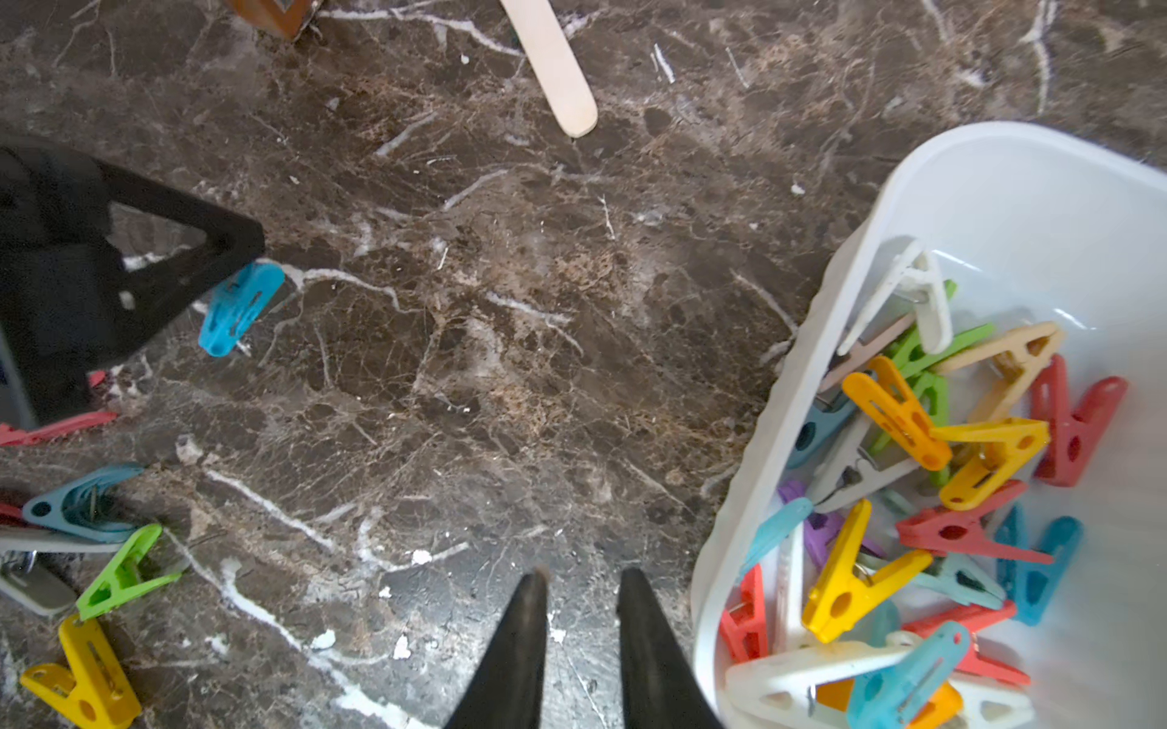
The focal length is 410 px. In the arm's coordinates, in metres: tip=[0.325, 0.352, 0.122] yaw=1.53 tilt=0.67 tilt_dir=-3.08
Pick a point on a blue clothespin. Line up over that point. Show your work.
Blue clothespin: pixel (240, 310)
Going straight down, the gripper lands at: (599, 522)
Gap right in the image ≈ -0.181 m
Gap up in the image ≈ 0.095 m
Image right, in the arm's axes = (cos(yaw), sin(yaw)) = (cos(1.53), sin(1.53)) = (0.041, 0.999)
Image up, in the arm's axes = (-sin(yaw), cos(yaw)) = (-0.999, 0.041)
Move = gap right × image right + gap up × image up = -0.181 × (0.041, 0.999) + 0.095 × (-0.999, 0.041) = (-0.102, -0.177) m
Goal = tip + move = (0.325, 0.352) + (-0.102, -0.177) = (0.223, 0.175) m
Distance to move = √((-0.102)² + (-0.177)²) = 0.204 m
Already lined up (within 0.02 m)? 0.204 ≥ 0.02, so no
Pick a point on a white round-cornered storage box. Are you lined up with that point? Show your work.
White round-cornered storage box: pixel (1010, 189)
Going straight down, the gripper lands at: (599, 522)
Gap right in the image ≈ 0.171 m
Gap up in the image ≈ 0.132 m
Image right, in the arm's axes = (cos(yaw), sin(yaw)) = (cos(1.53), sin(1.53)) = (0.041, 0.999)
Image up, in the arm's axes = (-sin(yaw), cos(yaw)) = (-0.999, 0.041)
Move = gap right × image right + gap up × image up = 0.171 × (0.041, 0.999) + 0.132 × (-0.999, 0.041) = (-0.125, 0.176) m
Goal = tip + move = (0.325, 0.352) + (-0.125, 0.176) = (0.200, 0.528) m
Distance to move = √((-0.125)² + 0.176²) = 0.216 m
Lined up (within 0.02 m)? 0.216 ≥ 0.02, so no
